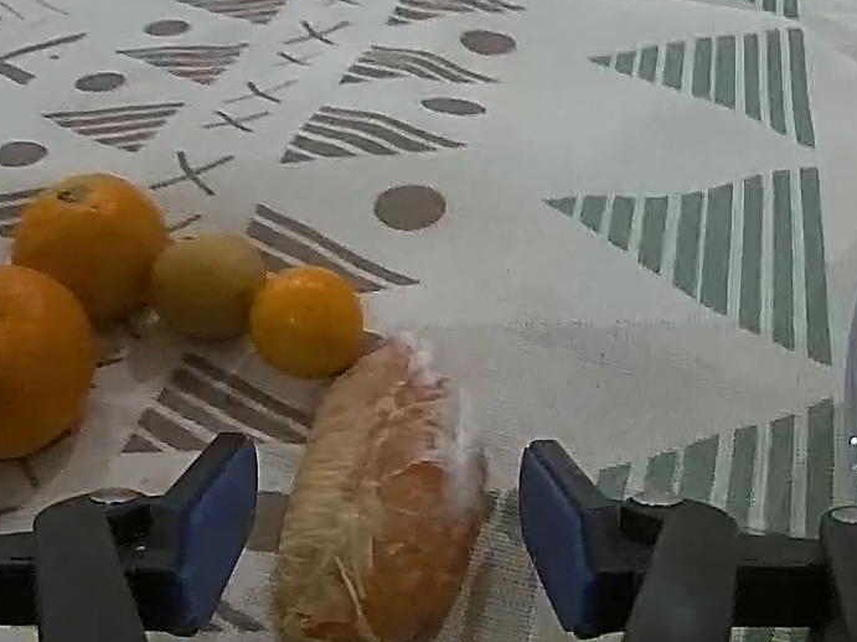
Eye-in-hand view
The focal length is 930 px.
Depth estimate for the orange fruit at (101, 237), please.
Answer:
21.5 centimeters
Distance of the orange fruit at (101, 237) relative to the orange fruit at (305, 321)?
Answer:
5.6 centimeters
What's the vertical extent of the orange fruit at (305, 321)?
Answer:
1.9 centimeters
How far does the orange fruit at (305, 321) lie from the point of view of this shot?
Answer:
20.1 centimeters
